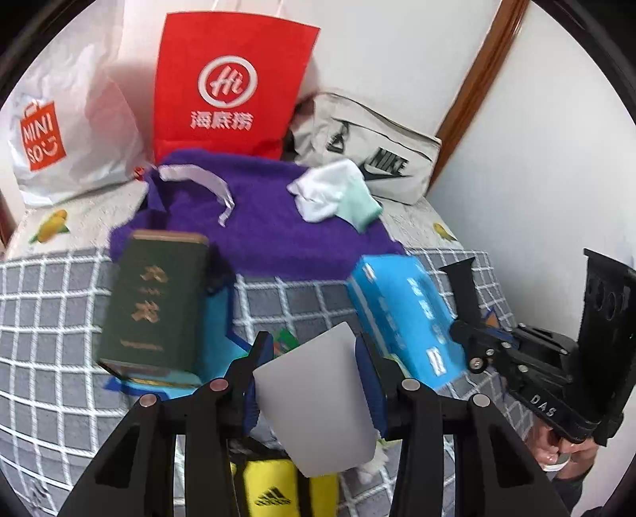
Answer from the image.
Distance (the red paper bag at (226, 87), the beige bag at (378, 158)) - 29.7cm
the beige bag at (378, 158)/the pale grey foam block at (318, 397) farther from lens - the beige bag
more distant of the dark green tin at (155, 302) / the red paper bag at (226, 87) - the red paper bag
